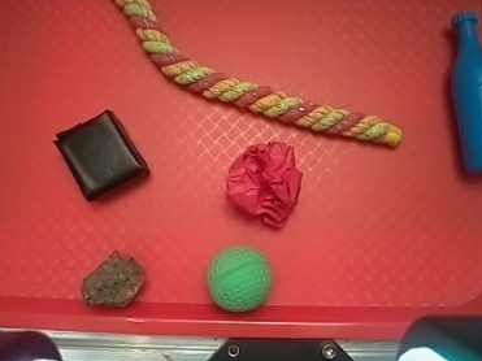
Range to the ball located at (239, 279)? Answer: The ball located at (239, 279) sits about 26.6cm away.
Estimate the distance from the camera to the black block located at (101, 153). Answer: That's 27.4cm.
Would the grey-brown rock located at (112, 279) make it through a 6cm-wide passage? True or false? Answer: True
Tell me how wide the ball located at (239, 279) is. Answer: Around 4.1cm, I'd say.
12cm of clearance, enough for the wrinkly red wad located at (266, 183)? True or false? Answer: True
